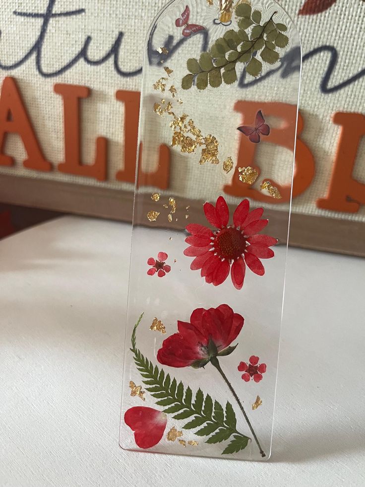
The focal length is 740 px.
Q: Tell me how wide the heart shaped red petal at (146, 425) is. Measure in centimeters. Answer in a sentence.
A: In reality, the heart shaped red petal at (146, 425) is 1.3 cm wide.
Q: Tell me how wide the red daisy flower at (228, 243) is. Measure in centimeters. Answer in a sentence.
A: In reality, the red daisy flower at (228, 243) is 2.7 cm wide.
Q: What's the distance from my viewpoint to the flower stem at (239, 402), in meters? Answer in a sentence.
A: In this image, the depth of the flower stem at (239, 402) is roughly 0.224 m.
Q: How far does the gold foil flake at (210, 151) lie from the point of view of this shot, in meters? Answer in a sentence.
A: The range from the camera to the gold foil flake at (210, 151) is 0.215 m.
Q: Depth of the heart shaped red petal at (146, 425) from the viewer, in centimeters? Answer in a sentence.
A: Measured from the camera, the heart shaped red petal at (146, 425) is 22.2 cm away.
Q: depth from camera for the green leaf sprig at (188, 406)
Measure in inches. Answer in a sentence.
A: From the viewpoint of this photo, the green leaf sprig at (188, 406) is 8.7 in away.
